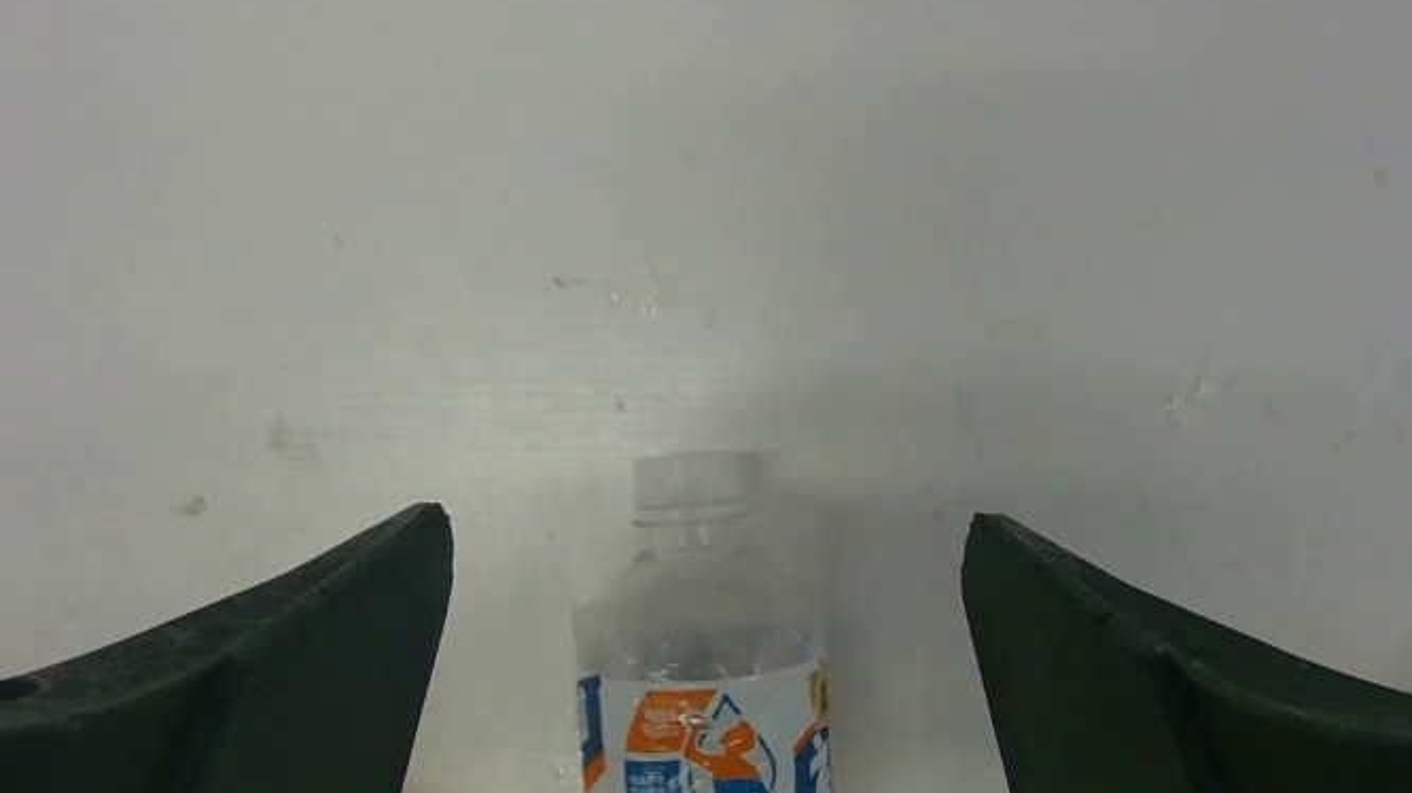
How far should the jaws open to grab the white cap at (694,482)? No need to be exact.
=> ~2 cm
